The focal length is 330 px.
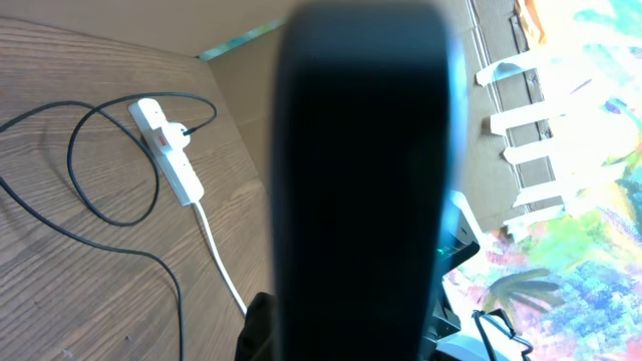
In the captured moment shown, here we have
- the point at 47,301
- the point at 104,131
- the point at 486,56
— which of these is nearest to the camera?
the point at 47,301

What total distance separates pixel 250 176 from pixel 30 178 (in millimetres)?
622

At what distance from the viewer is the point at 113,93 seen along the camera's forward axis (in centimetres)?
55.2

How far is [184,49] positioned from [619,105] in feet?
3.90

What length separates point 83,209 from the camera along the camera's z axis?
421mm

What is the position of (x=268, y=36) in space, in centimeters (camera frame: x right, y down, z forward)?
(-15.9, -42.9, 96.3)

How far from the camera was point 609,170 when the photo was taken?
0.95 meters

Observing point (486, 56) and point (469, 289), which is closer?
point (486, 56)

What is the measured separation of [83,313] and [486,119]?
1.00 m

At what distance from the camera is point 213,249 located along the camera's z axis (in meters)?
0.66

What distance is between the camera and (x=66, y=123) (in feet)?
1.45

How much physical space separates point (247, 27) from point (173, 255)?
0.62 metres

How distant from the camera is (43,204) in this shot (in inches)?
14.80

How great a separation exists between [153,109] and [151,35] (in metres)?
0.18

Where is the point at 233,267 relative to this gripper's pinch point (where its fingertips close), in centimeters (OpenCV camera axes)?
(-19.3, 15.4, 61.6)

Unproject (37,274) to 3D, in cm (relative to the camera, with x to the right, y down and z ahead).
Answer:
(-30.3, 9.9, 34.4)

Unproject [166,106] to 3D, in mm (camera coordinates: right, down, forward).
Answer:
(-331, -158, 690)

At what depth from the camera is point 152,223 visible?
0.53 m

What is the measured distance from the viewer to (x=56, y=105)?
438mm

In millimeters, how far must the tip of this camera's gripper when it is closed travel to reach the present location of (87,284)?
418

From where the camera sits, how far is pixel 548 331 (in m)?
1.10

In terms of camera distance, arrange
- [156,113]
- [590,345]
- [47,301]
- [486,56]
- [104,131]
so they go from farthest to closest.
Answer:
[590,345]
[486,56]
[156,113]
[104,131]
[47,301]

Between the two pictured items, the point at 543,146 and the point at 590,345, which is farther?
the point at 590,345

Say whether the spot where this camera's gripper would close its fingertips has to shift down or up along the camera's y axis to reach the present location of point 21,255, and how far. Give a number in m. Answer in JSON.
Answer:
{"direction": "down", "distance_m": 0.043}

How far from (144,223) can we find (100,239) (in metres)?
0.09

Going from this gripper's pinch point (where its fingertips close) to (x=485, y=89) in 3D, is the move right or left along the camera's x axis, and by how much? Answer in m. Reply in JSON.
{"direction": "right", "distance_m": 0.464}
